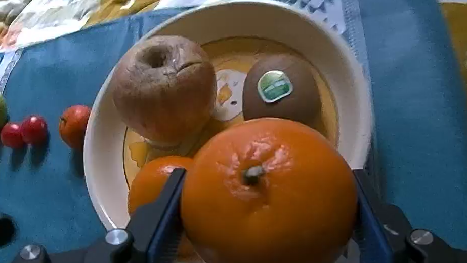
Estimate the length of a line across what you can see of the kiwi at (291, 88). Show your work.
Physical size: about 4.5 cm
Edge pixels: (244, 85), (318, 91)
Apparent size = sqrt((318 - 244)^2 + (91 - 85)^2) = 74 px
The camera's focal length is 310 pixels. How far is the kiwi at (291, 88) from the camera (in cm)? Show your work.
Distance = focal length * physical size / apparent size = 310 * 4.5 / 74 = 18.9 cm
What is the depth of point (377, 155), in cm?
18.6
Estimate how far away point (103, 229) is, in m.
0.198
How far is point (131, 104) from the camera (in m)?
0.175
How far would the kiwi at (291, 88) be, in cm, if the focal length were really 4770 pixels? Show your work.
Distance = focal length * physical size / apparent size = 4770 * 4.5 / 74 = 290.1 cm
